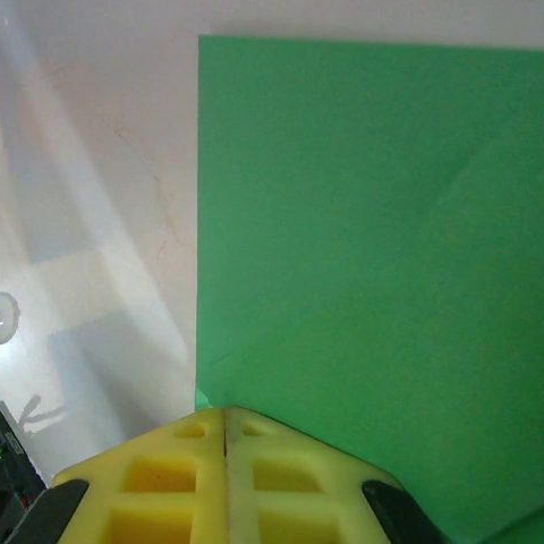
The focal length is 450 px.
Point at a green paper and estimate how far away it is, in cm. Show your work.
Position in the image: (392, 295)
Edge pixels: (390, 470), (393, 45)
Size in the image = √((393 − 390)² + (470 − 45)²) = 425 px
Real size ≈ 5.8 cm
Depth = focal length × real size / size in the image = 450 × 5.8 / 425 = 6.1 cm
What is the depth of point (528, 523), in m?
0.053
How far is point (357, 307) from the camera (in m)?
0.063
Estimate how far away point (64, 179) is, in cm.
13.9
